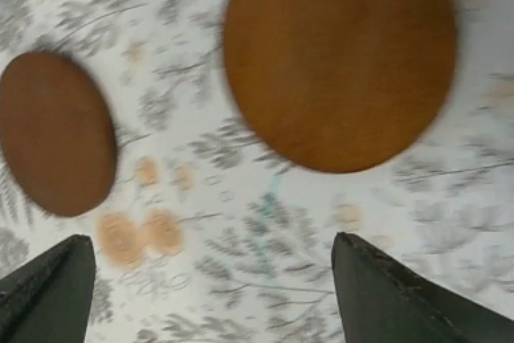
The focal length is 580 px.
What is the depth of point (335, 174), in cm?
25.8
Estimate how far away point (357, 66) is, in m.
0.240
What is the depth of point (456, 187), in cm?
24.1
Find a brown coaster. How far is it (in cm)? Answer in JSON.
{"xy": [341, 23], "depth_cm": 23.9}
